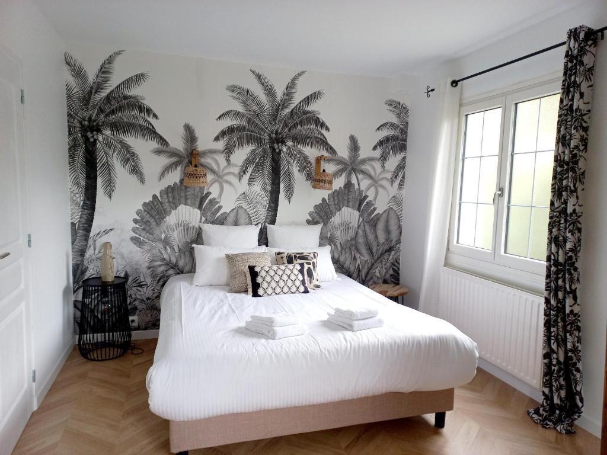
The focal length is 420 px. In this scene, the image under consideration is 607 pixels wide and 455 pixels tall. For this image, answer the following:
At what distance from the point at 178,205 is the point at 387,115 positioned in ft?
7.74

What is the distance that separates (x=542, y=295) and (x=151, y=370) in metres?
2.58

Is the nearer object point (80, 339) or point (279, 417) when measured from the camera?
point (279, 417)

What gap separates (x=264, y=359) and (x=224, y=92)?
2.74m

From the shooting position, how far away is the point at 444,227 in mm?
3840

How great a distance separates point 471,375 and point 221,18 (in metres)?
2.91

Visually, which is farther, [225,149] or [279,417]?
[225,149]

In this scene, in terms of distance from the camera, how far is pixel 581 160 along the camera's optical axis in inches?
102

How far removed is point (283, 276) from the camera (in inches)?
137

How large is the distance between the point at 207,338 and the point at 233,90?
2546 mm

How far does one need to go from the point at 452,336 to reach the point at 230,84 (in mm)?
2970

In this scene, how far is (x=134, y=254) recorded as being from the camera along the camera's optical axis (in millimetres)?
3906

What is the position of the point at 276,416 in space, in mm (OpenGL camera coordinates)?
(-145, -1021, -2273)

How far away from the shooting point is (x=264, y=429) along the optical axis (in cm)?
226

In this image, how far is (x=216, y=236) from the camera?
12.8 feet

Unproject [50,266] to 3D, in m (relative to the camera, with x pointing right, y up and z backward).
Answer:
(-1.88, -0.29, -3.13)

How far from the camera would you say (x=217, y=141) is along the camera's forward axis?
13.2 feet

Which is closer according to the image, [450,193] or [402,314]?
[402,314]

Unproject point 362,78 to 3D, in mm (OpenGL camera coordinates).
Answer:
(615, 1555, -4398)

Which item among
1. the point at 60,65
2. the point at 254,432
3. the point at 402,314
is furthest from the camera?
the point at 60,65

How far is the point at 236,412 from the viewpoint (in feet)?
7.07

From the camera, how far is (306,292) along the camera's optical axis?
3498mm

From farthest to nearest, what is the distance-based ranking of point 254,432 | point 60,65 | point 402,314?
point 60,65 > point 402,314 > point 254,432
